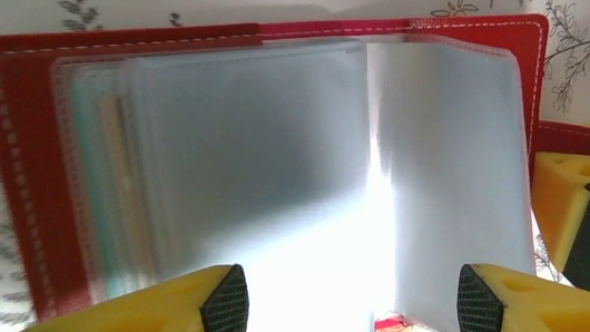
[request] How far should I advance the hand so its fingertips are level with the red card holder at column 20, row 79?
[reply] 1.4 centimetres
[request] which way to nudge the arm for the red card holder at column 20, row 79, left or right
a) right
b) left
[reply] b)
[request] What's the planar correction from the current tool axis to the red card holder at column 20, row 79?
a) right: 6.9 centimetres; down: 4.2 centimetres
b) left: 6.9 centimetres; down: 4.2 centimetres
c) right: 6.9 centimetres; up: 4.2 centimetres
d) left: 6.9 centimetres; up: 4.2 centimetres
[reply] d)
